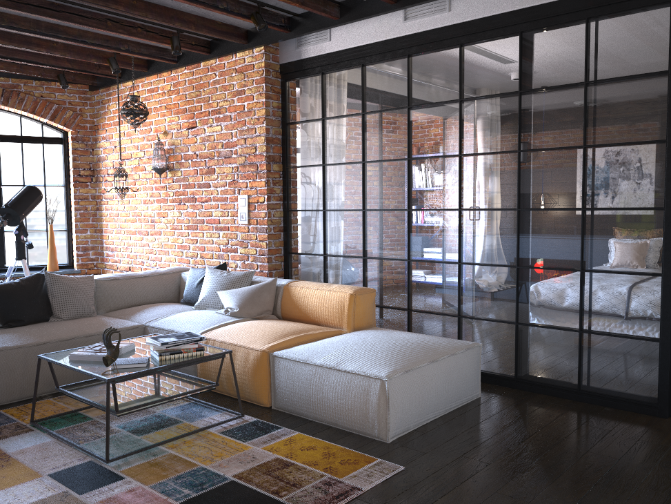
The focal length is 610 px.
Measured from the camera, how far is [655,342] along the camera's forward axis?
3.48 meters

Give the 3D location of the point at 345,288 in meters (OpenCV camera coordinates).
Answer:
(0.07, 0.26, 4.38)

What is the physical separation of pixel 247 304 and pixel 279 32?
7.26ft

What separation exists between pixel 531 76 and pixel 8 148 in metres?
42.8

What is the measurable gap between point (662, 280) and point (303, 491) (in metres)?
2.32

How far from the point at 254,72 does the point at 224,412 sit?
2.97m

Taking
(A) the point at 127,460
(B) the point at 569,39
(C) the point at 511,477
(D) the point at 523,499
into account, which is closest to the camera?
(D) the point at 523,499

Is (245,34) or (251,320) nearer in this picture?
(251,320)

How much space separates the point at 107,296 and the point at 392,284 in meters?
2.35

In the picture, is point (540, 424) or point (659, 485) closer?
point (659, 485)

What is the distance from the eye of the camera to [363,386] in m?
3.21

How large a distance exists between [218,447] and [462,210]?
2.27 meters

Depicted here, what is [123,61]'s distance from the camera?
603 centimetres

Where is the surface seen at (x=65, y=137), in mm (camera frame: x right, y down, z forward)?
(-3149, -1333, 7176)

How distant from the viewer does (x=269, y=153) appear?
5270mm

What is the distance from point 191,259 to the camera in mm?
6030

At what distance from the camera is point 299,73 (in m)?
5.17

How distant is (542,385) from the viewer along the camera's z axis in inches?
155

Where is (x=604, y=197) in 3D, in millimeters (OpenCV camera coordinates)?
(1597, -325, 3621)

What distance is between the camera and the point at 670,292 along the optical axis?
3.40m

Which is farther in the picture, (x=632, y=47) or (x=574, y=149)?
(x=574, y=149)

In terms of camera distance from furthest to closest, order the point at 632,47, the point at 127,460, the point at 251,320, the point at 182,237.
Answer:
the point at 182,237, the point at 251,320, the point at 632,47, the point at 127,460

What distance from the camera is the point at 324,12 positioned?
441cm
